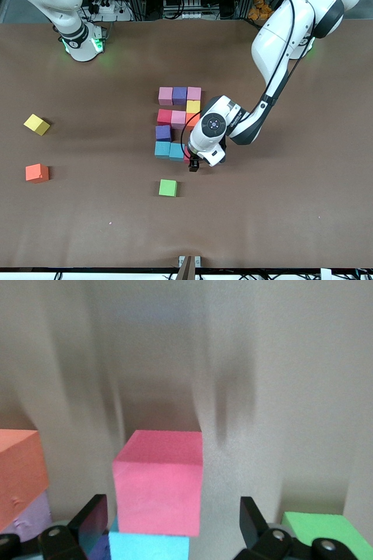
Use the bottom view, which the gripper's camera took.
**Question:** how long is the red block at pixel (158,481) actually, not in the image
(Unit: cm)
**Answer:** Approximately 8.1 cm.

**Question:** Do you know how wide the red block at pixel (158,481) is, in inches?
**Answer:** Approximately 2.1 in.

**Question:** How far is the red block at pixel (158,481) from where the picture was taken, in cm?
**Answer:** Approximately 13.8 cm.

